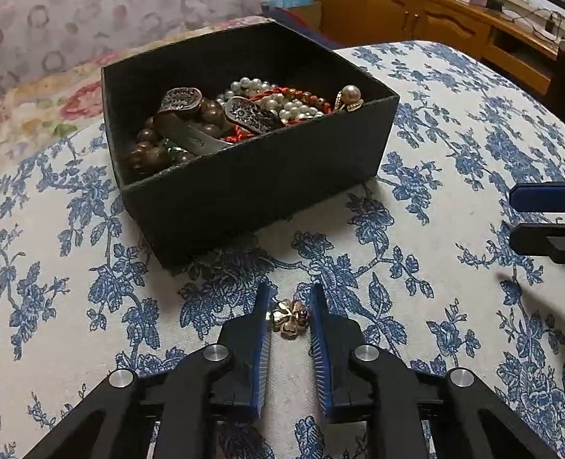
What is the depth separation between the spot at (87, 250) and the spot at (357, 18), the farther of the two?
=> 122.3 cm
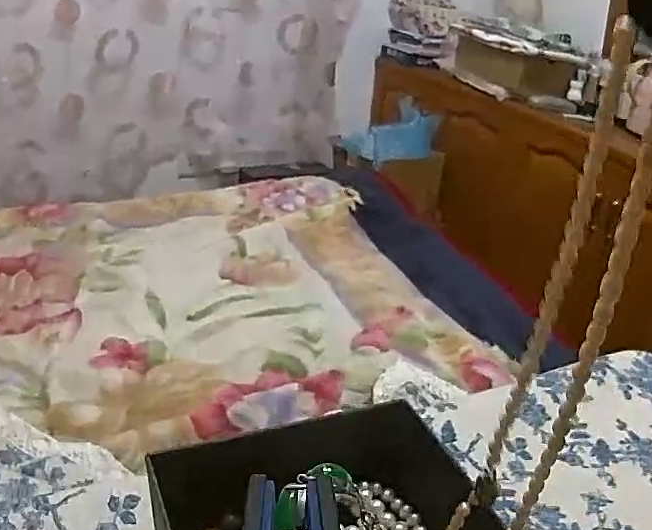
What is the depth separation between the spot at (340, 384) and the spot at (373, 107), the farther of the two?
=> 152.1 cm
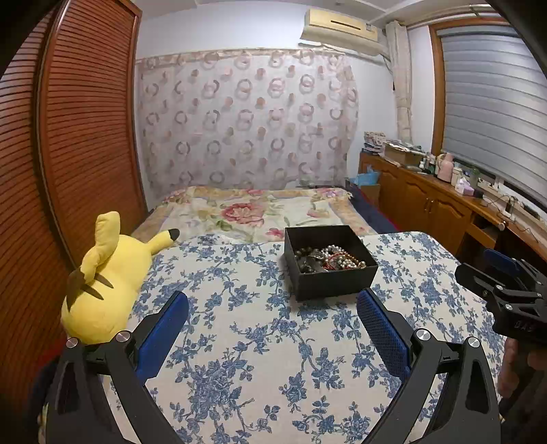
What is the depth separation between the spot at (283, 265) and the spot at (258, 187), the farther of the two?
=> 184.7 cm
